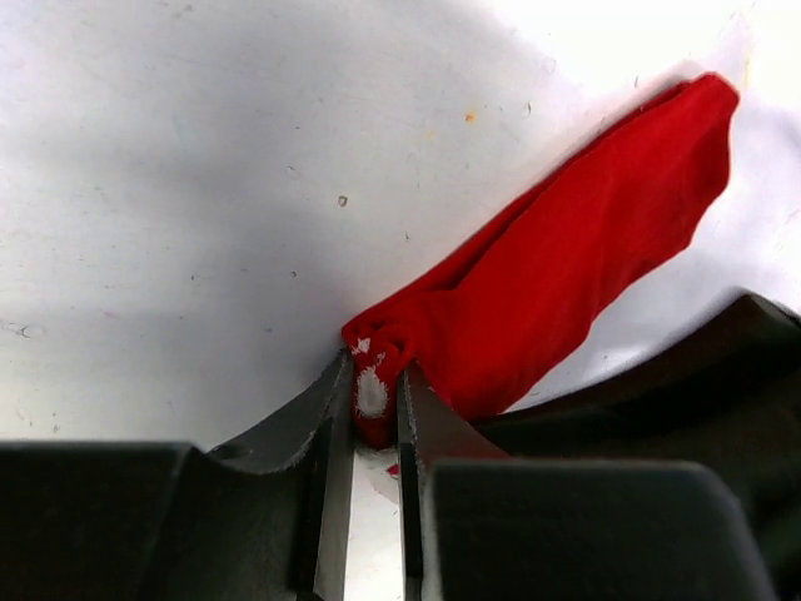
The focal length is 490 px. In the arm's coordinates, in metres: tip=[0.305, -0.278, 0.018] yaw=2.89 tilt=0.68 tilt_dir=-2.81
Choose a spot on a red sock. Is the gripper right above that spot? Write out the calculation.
Red sock: at (513, 301)
Where the gripper would land: (364, 347)
Gap right in the image ≈ 0.049 m
Gap up in the image ≈ 0.009 m
Image right, in the arm's axes = (cos(yaw), sin(yaw)) = (cos(2.89), sin(2.89)) = (-0.969, 0.249)
Image up, in the arm's axes = (-sin(yaw), cos(yaw)) = (-0.249, -0.969)
Move = gap right · image right + gap up · image up = 0.049 · (-0.969, 0.249) + 0.009 · (-0.249, -0.969) = (-0.050, 0.003) m
Target = tip + move = (0.305, -0.278) + (-0.050, 0.003) = (0.255, -0.275) m
Distance to move = √((-0.050)² + 0.003²) = 0.050 m
Lined up (within 0.02 m)? 0.050 ≥ 0.02, so no
